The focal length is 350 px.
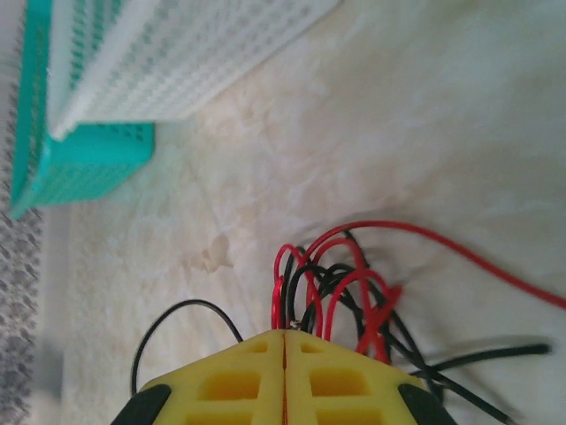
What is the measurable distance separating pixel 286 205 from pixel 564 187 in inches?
5.46

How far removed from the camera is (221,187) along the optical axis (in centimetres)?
27.6

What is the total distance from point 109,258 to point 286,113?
36.2cm

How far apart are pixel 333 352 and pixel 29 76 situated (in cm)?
60.7

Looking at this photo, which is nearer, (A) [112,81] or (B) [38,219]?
(A) [112,81]

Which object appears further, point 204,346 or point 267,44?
point 204,346

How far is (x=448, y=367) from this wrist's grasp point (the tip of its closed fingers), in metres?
0.082

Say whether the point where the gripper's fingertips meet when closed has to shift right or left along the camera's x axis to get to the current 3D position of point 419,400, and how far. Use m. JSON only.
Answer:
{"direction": "right", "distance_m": 0.023}

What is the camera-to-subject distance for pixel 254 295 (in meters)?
0.235

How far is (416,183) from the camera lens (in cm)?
15.7

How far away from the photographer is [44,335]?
0.662 m

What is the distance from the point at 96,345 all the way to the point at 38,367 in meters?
0.280

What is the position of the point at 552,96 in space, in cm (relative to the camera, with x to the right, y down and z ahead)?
(9.5, -4.3, 12.2)

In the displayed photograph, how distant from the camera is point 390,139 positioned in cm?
16.8

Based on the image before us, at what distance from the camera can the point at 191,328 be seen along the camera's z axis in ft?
0.960

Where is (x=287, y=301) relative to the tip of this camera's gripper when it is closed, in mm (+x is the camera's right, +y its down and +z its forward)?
(2, 12, 102)

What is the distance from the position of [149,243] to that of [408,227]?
29.6 cm

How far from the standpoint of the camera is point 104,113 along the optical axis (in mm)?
239

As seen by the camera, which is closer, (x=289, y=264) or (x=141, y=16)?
(x=141, y=16)

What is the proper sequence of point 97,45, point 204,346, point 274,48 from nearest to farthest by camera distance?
point 274,48
point 204,346
point 97,45

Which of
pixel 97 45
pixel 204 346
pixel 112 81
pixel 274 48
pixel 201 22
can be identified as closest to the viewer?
pixel 201 22

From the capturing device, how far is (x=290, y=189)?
0.712 ft

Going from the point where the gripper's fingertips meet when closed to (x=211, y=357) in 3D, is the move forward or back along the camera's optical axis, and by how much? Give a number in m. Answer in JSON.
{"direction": "back", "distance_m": 0.019}

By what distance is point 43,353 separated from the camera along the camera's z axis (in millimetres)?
655

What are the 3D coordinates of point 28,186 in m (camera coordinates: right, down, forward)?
(-0.248, -0.029, 0.335)

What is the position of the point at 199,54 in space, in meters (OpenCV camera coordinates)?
(-0.049, -0.095, 0.203)

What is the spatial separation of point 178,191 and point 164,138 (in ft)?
0.236
